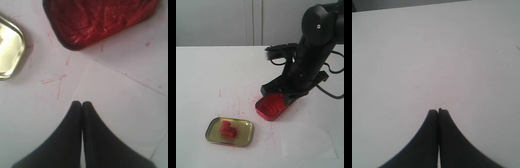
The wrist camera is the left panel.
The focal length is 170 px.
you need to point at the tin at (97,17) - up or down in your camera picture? up
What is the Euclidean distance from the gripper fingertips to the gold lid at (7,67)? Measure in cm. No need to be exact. 18
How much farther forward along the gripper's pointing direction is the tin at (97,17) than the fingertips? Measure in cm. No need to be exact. 13
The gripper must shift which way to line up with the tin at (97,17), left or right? right
